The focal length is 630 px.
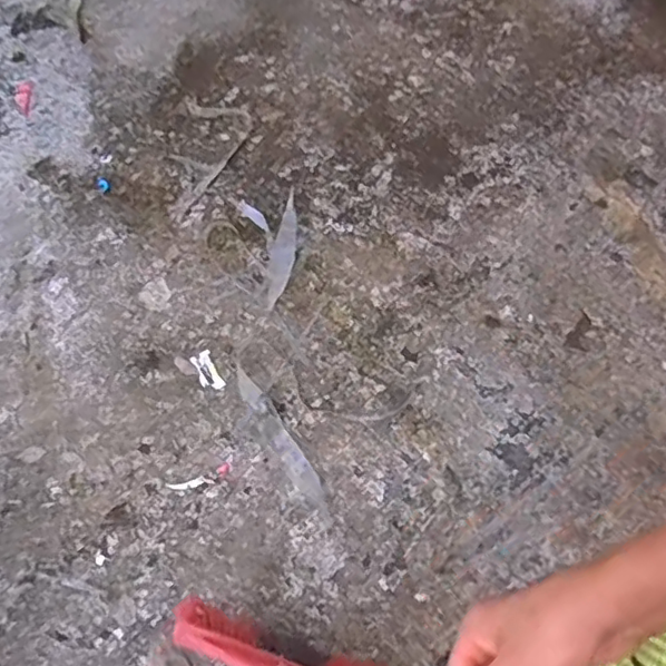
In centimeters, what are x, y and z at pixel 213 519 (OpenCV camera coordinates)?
(-23.8, 37.1, 125.0)

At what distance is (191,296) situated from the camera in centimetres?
144.0

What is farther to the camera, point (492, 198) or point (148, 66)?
point (148, 66)

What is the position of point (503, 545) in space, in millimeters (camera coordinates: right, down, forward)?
(328, 408, 1209)

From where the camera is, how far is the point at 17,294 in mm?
1481

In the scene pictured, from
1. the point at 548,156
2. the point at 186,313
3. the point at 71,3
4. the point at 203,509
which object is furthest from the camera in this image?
the point at 71,3

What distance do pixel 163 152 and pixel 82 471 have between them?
2.724 ft

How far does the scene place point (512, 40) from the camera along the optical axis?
5.843 feet

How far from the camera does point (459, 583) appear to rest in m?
1.18

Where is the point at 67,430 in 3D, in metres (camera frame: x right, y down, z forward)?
(-0.564, 0.207, 1.337)

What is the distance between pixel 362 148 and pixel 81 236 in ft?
2.40

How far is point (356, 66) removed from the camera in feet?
5.69

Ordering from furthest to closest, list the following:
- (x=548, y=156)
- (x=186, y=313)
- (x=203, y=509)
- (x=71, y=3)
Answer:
(x=71, y=3)
(x=548, y=156)
(x=186, y=313)
(x=203, y=509)

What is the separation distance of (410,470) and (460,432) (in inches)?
5.23

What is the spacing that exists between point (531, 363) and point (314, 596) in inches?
25.82

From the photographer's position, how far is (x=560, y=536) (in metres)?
1.22

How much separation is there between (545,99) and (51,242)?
1319 mm

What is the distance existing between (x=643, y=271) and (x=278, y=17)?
4.008ft

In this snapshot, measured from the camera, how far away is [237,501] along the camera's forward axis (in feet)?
4.14

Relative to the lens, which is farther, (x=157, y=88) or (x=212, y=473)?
(x=157, y=88)

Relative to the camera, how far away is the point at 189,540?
124.0 cm

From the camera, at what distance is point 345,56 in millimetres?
1758

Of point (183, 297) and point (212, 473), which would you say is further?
point (183, 297)
